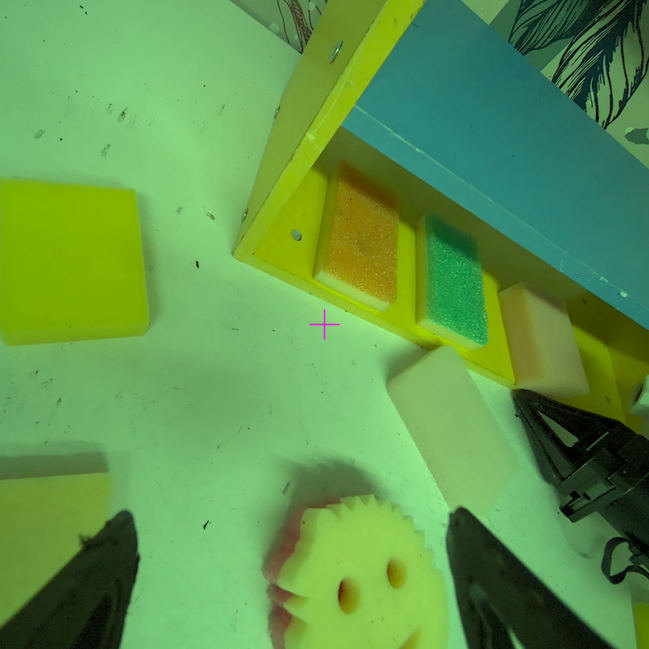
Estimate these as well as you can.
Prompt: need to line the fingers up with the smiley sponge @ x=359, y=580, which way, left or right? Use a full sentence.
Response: To bring the tool in line with the smiley sponge @ x=359, y=580, nudge it right.

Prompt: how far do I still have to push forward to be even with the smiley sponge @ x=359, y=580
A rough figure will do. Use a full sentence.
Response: In the gripper's forward direction, the gap from the tips to the smiley sponge @ x=359, y=580 measures 2 inches.

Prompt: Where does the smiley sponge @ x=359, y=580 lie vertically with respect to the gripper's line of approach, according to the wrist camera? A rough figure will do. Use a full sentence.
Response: In tool coordinates, the vertical delta from the gripper's pointing axis to the smiley sponge @ x=359, y=580 is 5 inches down.

